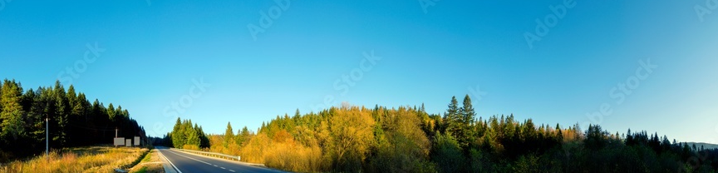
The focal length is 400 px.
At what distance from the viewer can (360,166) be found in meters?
35.9

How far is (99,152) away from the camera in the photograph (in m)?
65.8

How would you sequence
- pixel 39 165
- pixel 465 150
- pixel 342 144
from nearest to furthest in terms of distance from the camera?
1. pixel 39 165
2. pixel 342 144
3. pixel 465 150

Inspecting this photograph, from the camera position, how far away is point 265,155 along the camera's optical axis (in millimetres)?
41832

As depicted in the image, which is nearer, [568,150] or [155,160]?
[155,160]

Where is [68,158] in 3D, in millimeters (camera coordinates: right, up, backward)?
(-24889, -6201, -35765)

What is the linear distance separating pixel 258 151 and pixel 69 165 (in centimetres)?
2101

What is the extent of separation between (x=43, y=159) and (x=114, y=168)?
896cm

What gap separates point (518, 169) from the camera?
38.4 m

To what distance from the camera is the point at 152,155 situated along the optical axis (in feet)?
195

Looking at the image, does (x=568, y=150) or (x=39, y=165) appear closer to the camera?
(x=39, y=165)

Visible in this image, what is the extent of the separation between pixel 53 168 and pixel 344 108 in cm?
2830

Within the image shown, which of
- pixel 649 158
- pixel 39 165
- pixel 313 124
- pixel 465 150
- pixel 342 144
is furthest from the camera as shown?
pixel 465 150

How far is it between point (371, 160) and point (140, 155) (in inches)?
1662

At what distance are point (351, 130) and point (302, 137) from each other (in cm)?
570

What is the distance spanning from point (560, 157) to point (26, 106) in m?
90.4

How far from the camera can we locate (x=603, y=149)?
211 ft

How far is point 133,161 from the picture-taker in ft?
145

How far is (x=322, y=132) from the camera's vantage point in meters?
42.3

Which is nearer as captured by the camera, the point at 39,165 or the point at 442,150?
the point at 39,165

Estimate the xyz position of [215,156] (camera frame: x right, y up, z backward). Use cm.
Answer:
(-2424, -1197, -6931)

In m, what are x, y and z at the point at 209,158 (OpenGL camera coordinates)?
(-22.14, -10.75, -60.88)

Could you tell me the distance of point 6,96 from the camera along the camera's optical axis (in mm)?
67029
